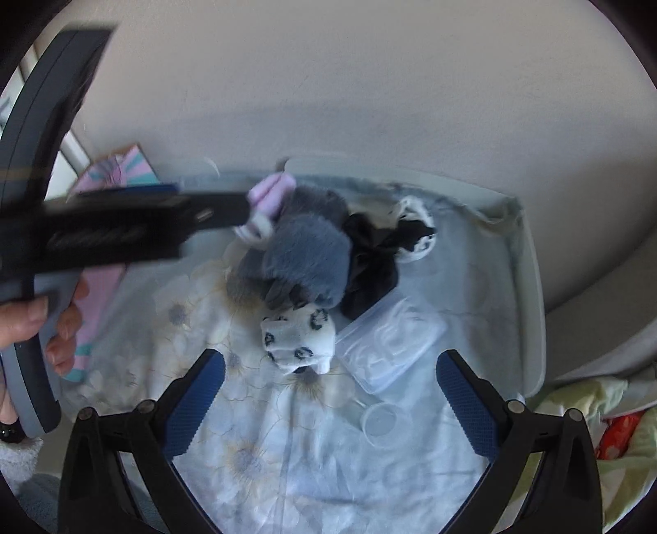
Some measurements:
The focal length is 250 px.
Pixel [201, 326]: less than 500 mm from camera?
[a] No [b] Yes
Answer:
b
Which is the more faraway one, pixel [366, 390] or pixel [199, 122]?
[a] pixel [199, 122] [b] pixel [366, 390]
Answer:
a
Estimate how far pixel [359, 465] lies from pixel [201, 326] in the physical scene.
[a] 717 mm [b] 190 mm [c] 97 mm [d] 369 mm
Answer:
b
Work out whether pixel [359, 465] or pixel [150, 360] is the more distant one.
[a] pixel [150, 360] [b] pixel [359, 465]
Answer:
a
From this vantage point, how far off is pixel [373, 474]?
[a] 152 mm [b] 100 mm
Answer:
a
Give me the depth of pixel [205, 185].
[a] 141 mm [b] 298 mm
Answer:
b
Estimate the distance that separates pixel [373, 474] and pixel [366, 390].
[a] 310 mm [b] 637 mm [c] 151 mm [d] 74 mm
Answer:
d
